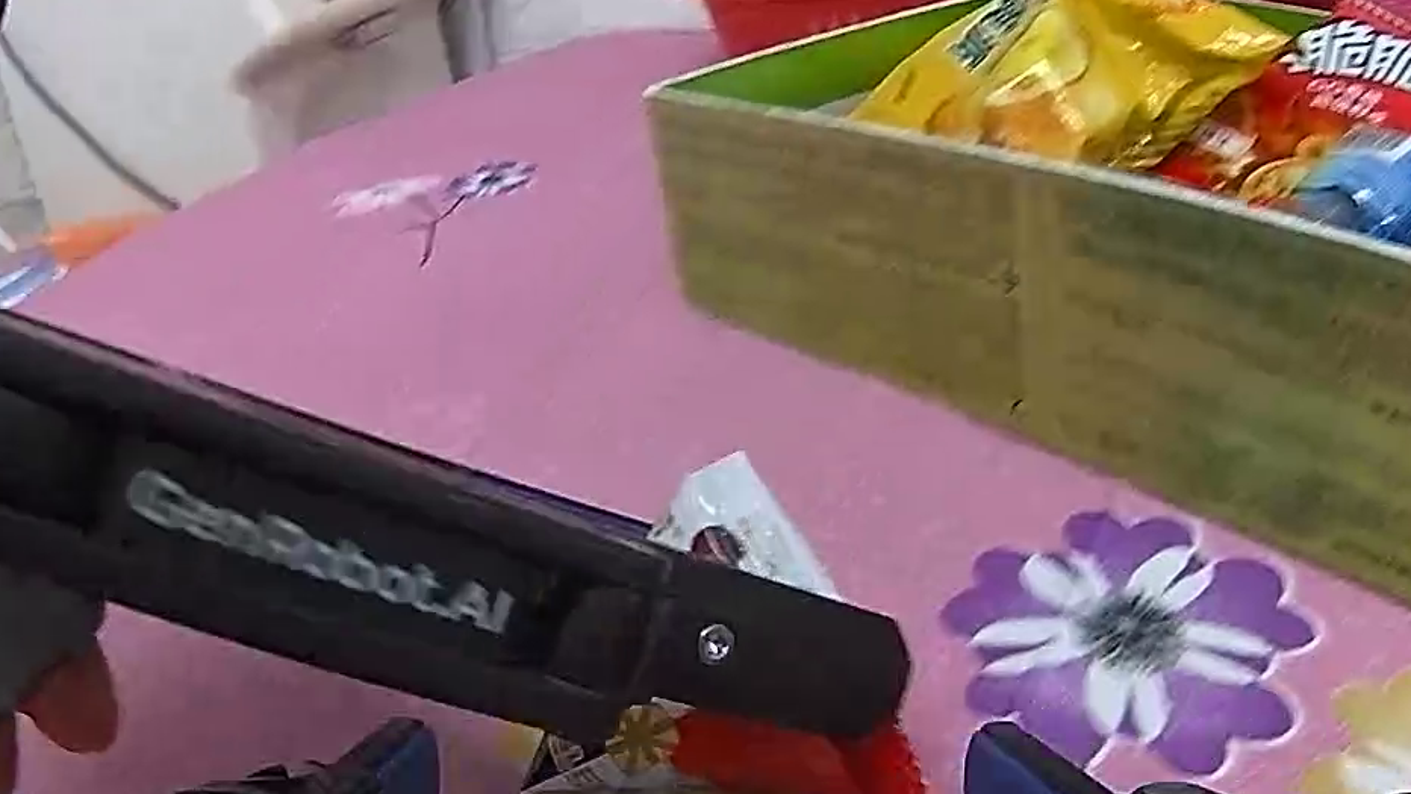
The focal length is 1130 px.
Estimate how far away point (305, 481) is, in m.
0.091
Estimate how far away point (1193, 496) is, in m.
0.225
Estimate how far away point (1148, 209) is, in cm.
20.1
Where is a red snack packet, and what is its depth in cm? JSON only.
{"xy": [741, 755], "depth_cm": 17.3}
